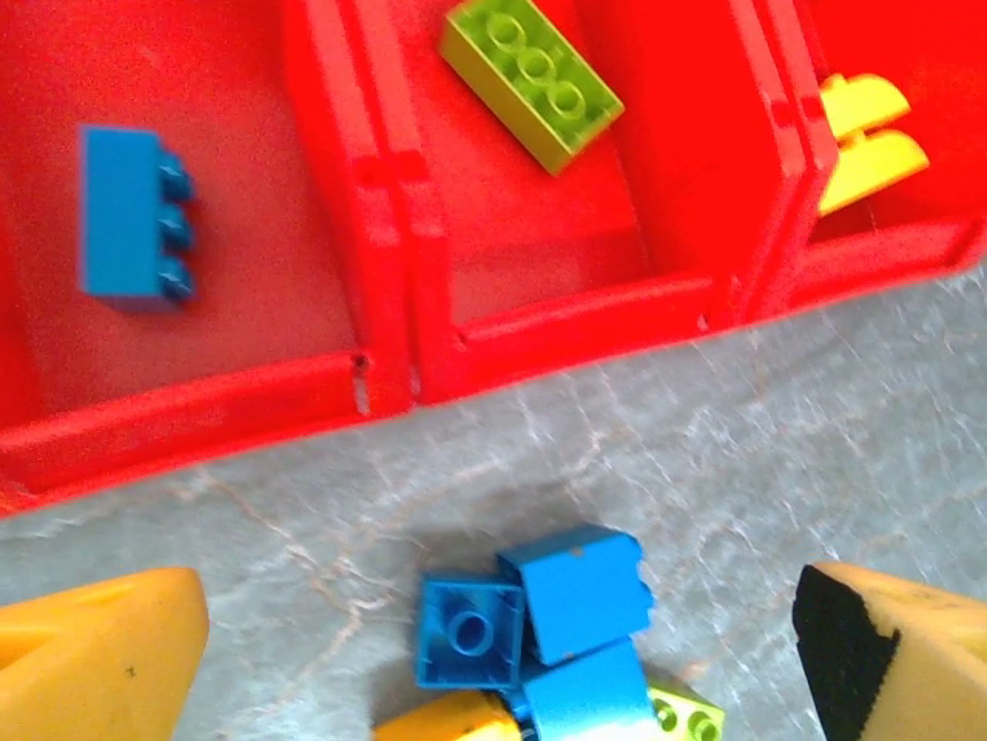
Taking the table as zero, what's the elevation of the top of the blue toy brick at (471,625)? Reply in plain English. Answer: Its top is 0.024 m up.
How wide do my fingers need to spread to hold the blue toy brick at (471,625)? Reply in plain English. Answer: Around 0.032 m across.
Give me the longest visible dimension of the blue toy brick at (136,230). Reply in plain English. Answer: I'd put the blue toy brick at (136,230) at 0.051 m.
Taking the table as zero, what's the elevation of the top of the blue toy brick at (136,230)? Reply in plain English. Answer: It reaches 0.036 m.
